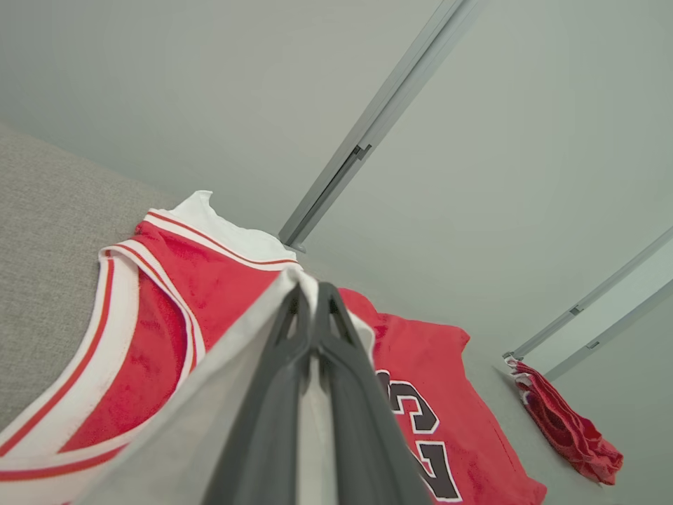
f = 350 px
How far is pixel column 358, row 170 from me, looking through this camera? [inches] 28.0in.
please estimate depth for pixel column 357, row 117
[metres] 0.634m.
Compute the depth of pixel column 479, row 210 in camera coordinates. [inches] 33.1in.
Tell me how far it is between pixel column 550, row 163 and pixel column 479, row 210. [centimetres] 18.8cm.
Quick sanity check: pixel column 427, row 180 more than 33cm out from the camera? Yes.
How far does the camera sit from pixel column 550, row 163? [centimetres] 80.7cm.
